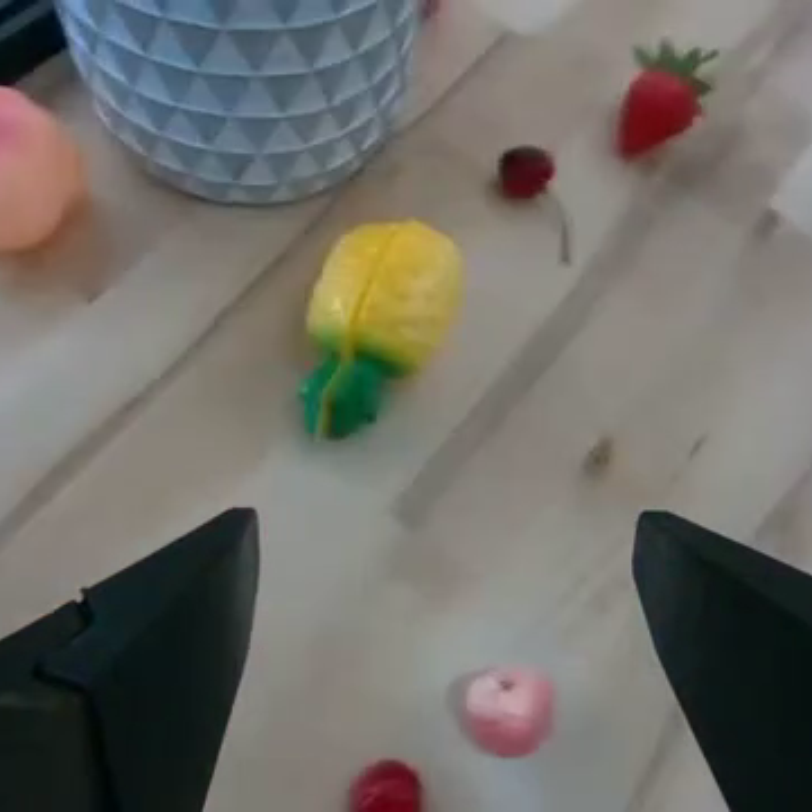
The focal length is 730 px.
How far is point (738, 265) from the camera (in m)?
0.313
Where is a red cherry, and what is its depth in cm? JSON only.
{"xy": [393, 777], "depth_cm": 21.4}
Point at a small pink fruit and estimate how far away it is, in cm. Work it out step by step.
Position in the image: (508, 700)
Edge pixels: (461, 711), (553, 711)
Size in the image = 553 - 461 = 92 px
Real size ~ 2.8 cm
Depth = focal length * real size / size in the image = 730 * 2.8 / 92 = 22.2 cm
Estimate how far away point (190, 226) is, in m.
0.283
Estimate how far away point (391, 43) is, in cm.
23.6
